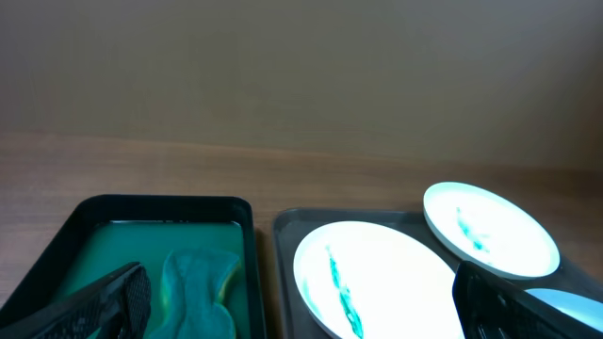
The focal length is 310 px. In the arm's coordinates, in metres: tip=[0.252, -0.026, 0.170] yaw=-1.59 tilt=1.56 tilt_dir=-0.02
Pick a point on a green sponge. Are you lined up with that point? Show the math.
Green sponge: at (200, 268)
Spot straight below the gripper: below the picture
Error right in the picture ≈ -0.071 m
Error up in the picture ≈ 0.140 m
Picture right, in the arm's axes = (cos(yaw), sin(yaw)) = (cos(-1.59), sin(-1.59)) = (-0.019, -1.000)
Picture up, in the arm's axes = (-sin(yaw), cos(yaw)) = (1.000, -0.019)
Move = error right · picture right + error up · picture up = -0.071 · (-0.019, -1.000) + 0.140 · (1.000, -0.019) = (0.141, 0.068) m
Goal = tip + move = (0.252, -0.026) + (0.141, 0.068) = (0.393, 0.042) m
Distance to move = √(0.141² + 0.068²) = 0.157 m
Lined up (within 0.02 m)? 0.157 ≥ 0.02, so no
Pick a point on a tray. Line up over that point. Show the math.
Tray: at (298, 221)
Spot straight below the gripper: below the picture
Error right in the picture ≈ 0.023 m
Error up in the picture ≈ 0.272 m
Picture right, in the arm's axes = (cos(yaw), sin(yaw)) = (cos(-1.59), sin(-1.59)) = (-0.019, -1.000)
Picture up, in the arm's axes = (-sin(yaw), cos(yaw)) = (1.000, -0.019)
Move = error right · picture right + error up · picture up = 0.023 · (-0.019, -1.000) + 0.272 · (1.000, -0.019) = (0.272, -0.028) m
Goal = tip + move = (0.252, -0.026) + (0.272, -0.028) = (0.524, -0.054) m
Distance to move = √(0.272² + (-0.028)²) = 0.273 m
Lined up before moving (within 0.02 m)? 0.273 ≥ 0.02, so no
